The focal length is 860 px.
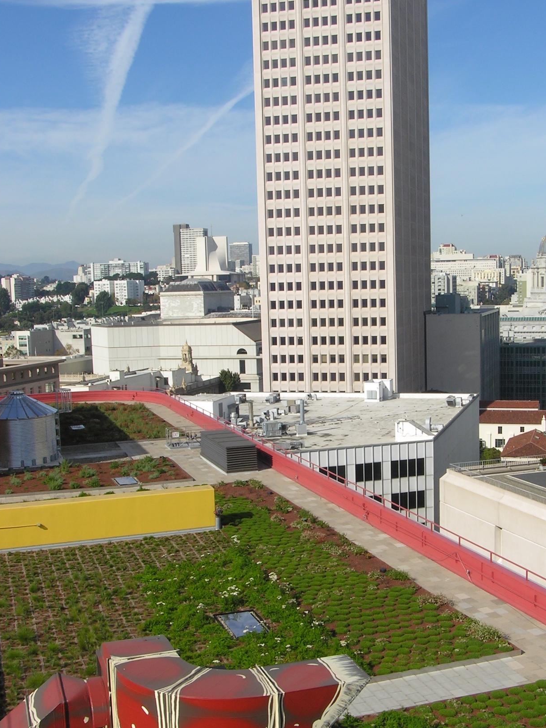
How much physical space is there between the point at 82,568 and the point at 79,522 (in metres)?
2.64

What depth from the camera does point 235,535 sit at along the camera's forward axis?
28.3 m

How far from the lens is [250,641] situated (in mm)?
19219

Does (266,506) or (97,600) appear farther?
(266,506)

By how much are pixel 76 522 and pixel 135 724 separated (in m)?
16.2

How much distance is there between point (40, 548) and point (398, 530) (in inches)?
447

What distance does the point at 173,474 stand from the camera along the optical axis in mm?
36812

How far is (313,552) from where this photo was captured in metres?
26.1

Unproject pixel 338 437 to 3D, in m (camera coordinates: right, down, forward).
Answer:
(3.49, 3.94, 45.72)

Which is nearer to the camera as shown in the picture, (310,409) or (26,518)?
(26,518)

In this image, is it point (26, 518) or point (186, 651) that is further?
point (26, 518)

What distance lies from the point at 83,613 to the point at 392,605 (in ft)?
25.6

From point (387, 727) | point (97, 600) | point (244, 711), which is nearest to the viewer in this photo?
point (244, 711)

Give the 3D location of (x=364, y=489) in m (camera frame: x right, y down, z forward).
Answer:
(4.33, 5.93, 40.32)

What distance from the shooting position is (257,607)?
21.7m

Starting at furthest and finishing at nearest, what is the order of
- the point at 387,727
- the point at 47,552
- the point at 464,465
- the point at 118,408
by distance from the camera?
the point at 118,408 → the point at 464,465 → the point at 47,552 → the point at 387,727

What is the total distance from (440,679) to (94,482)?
2043 cm

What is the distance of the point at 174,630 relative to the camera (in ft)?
66.7

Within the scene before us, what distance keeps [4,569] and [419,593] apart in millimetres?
12189

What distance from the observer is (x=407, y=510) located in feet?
114

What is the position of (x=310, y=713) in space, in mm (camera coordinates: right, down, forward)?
(528, 4938, 11929)

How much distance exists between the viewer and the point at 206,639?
19.8 m

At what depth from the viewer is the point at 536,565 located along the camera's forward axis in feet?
107
